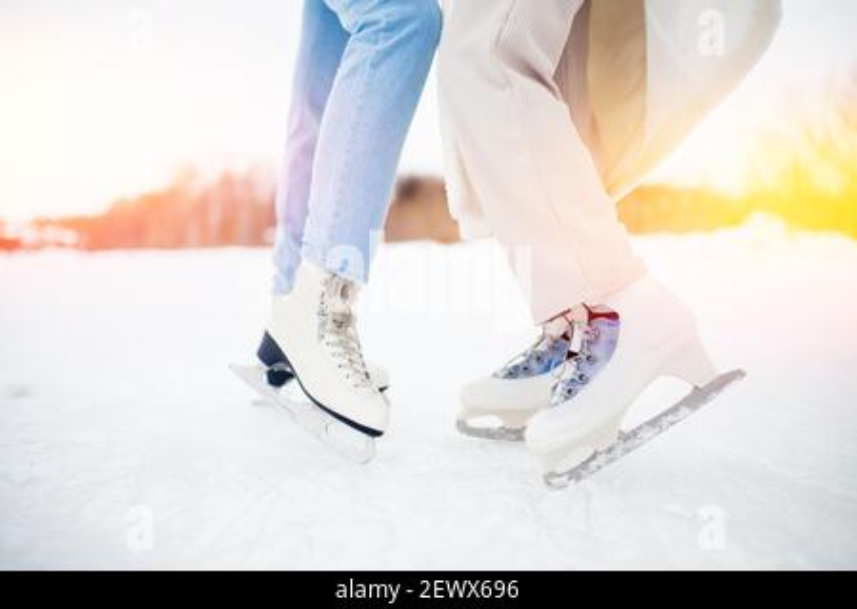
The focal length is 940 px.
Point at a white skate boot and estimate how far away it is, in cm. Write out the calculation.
Position in the image: (619, 379)
Edges: (545, 480), (684, 305)
Apparent span = √((684 - 545)² + (480 - 305)²) = 223 px
Real span ≈ 26.0 cm
Depth = focal length · real span / apparent span = 940 · 26.0 / 223 = 109.6 cm
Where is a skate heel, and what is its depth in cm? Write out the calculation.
Position in the image: (692, 364)
Edges: (671, 358), (717, 372)
Apparent span = √((717 - 671)² + (372 - 358)²) = 48 px
Real span ≈ 5.6 cm
Depth = focal length · real span / apparent span = 940 · 5.6 / 48 = 109.7 cm
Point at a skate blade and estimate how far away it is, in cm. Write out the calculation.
Position in the image: (644, 432)
Edges: (549, 486), (743, 372)
Apparent span = √((743 - 549)² + (486 - 372)²) = 225 px
Real span ≈ 25.9 cm
Depth = focal length · real span / apparent span = 940 · 25.9 / 225 = 108.2 cm
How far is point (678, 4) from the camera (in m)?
1.13
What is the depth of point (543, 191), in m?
1.07
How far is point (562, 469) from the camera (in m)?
1.08
